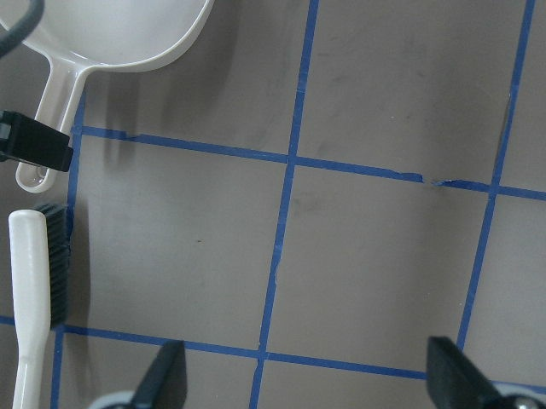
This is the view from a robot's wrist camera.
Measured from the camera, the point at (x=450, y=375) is 12.6 cm away.
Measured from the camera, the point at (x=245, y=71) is 43.7 cm away.
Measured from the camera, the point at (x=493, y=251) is 46.3 cm away.
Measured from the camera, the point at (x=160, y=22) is 43.1 cm away.
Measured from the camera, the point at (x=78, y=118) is 44.2 cm away.
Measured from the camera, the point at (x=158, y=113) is 44.2 cm away.
